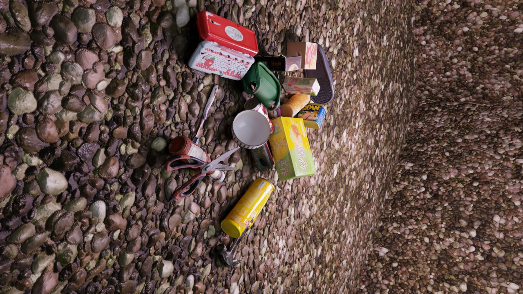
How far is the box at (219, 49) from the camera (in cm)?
96.2
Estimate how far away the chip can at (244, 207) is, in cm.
118.7
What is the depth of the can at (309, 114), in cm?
145.5
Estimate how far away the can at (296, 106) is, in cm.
137.3
